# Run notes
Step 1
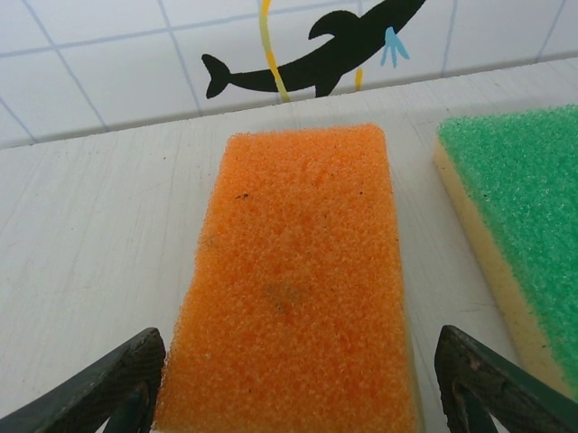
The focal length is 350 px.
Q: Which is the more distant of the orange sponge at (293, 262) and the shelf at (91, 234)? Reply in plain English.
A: The shelf is further.
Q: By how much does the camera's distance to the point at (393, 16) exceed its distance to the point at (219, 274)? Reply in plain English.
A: Something like 0.148 m.
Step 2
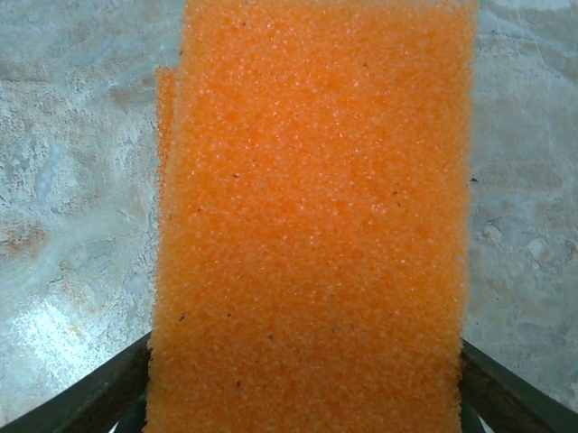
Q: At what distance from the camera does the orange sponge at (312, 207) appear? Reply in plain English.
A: It's about 0.083 m away.
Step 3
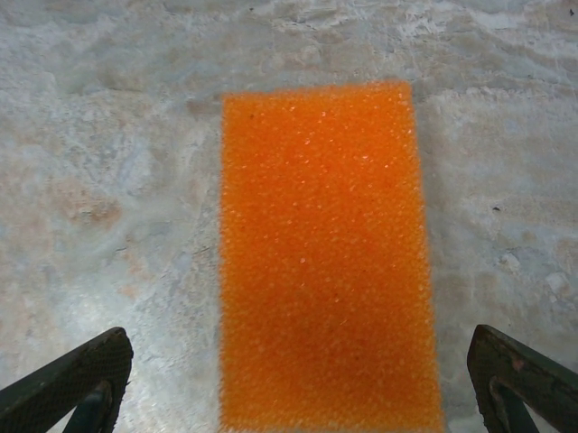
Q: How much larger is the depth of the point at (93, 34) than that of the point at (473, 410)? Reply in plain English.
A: It's 0.043 m farther away.
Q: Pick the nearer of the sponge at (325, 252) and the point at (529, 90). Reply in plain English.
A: The sponge at (325, 252) is closest.
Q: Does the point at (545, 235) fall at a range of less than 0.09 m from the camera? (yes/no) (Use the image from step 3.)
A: No
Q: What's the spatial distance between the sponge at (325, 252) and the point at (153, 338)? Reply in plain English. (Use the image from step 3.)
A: About 0.075 m.
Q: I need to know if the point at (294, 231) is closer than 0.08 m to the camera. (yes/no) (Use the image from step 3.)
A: No
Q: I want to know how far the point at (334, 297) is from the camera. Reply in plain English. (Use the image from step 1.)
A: It's roughly 0.094 m from the lens.
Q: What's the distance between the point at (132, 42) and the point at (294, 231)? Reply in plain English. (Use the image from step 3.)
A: My estimate is 0.120 m.
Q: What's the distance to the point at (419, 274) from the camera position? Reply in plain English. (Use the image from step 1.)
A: Around 0.124 m.
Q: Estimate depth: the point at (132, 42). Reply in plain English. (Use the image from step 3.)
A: 0.160 m or so.
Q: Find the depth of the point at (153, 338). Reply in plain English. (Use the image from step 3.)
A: Depth: 0.134 m.
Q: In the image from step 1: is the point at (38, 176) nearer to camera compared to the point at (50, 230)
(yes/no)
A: No
